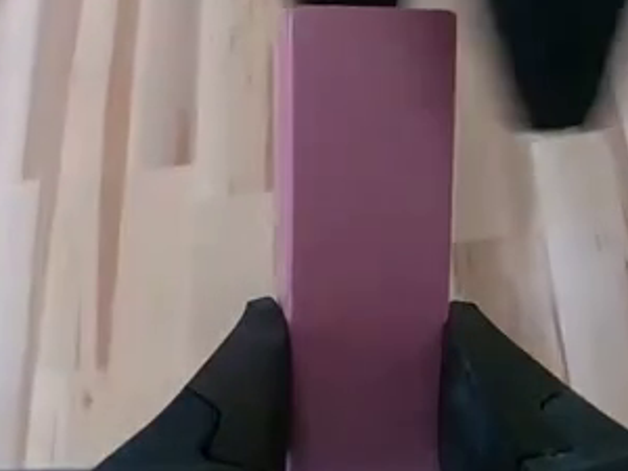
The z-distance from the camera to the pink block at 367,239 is 0.096 m.
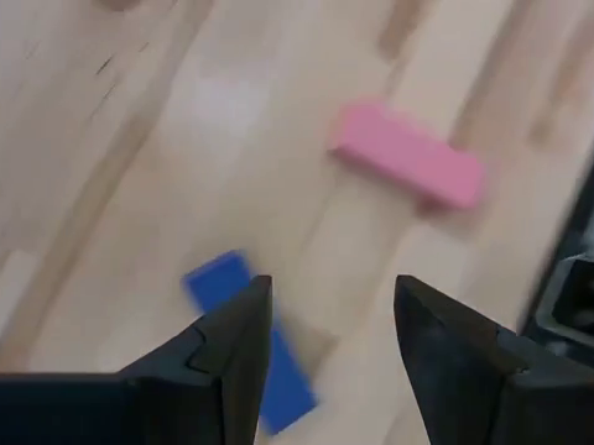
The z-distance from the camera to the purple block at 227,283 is 0.158 m.
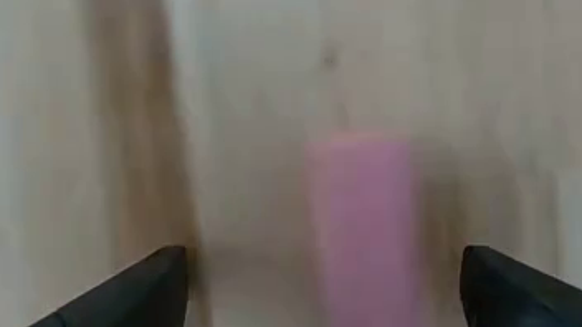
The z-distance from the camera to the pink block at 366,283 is 0.114 m.
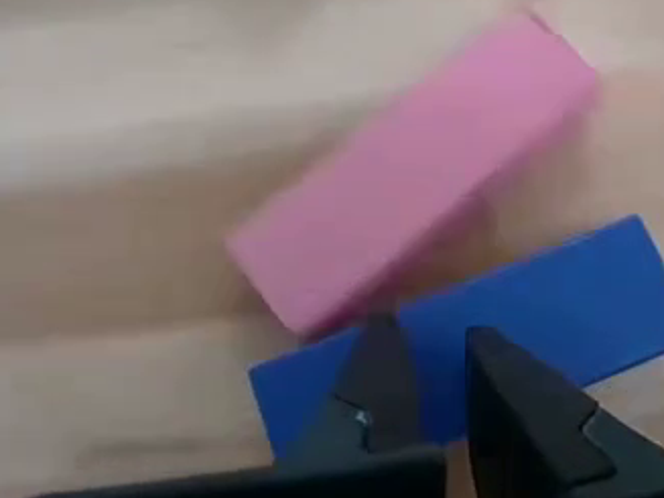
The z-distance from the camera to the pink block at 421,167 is 0.123 m.
